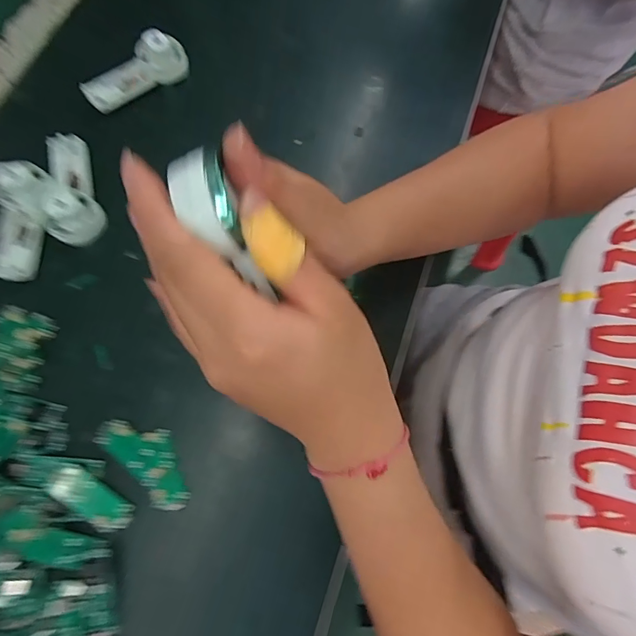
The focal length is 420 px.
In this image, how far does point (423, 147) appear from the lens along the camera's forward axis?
0.391 m

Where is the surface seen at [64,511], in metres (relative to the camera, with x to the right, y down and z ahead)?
(-0.159, 0.121, 0.262)

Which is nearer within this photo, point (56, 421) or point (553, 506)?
point (553, 506)

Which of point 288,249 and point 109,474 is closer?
point 288,249

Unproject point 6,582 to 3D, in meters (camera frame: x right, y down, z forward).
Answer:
(-0.181, 0.153, 0.243)

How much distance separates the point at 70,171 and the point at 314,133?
0.206 m

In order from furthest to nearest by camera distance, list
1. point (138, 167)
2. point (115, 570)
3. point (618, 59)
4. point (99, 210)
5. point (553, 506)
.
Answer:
point (618, 59), point (99, 210), point (115, 570), point (553, 506), point (138, 167)

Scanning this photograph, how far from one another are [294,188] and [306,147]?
21.3cm

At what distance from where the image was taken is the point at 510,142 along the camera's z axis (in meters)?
0.299

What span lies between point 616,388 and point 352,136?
0.295 m

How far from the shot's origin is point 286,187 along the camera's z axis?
6.90 inches

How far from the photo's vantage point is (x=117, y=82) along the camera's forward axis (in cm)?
37.0

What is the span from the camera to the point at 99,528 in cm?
26.4

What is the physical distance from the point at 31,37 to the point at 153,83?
0.131 m

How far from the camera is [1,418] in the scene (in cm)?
27.9

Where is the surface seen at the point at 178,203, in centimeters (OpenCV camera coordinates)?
(-4.8, -4.0, 14.6)

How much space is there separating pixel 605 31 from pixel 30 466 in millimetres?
813

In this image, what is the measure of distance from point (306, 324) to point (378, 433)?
63mm

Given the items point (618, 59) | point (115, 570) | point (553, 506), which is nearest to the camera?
point (553, 506)

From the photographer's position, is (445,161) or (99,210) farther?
(99,210)

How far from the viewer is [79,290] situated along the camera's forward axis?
1.049 ft

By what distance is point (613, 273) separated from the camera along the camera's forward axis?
0.193 m

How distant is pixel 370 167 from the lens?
0.374 metres
